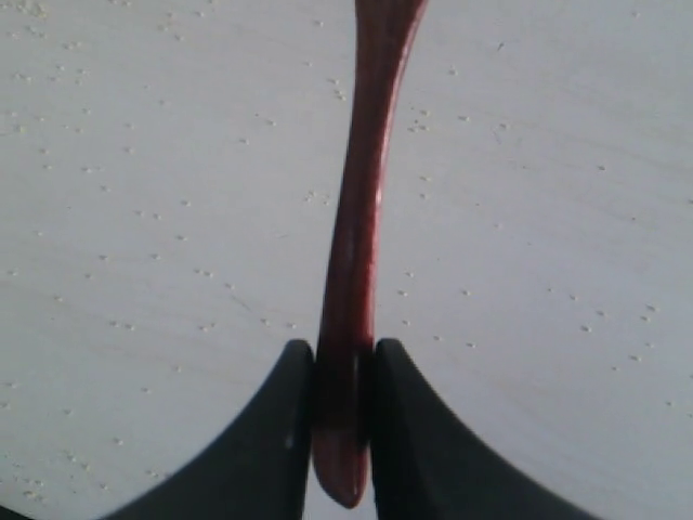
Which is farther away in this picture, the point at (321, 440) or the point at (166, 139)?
point at (166, 139)
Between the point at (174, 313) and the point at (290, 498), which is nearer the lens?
point at (290, 498)
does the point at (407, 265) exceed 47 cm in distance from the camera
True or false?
False.
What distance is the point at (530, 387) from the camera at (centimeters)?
22.6
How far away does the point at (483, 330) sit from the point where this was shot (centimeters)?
22.7
